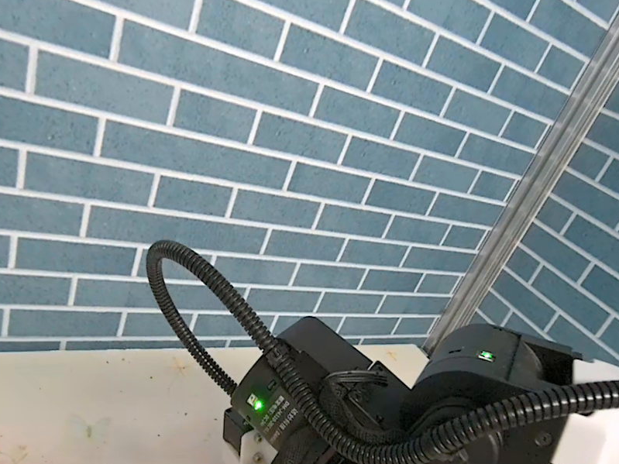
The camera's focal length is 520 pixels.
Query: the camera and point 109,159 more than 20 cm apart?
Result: yes
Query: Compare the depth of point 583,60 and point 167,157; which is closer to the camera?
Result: Point 167,157 is nearer.
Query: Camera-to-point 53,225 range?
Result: Depth: 50.7 cm.
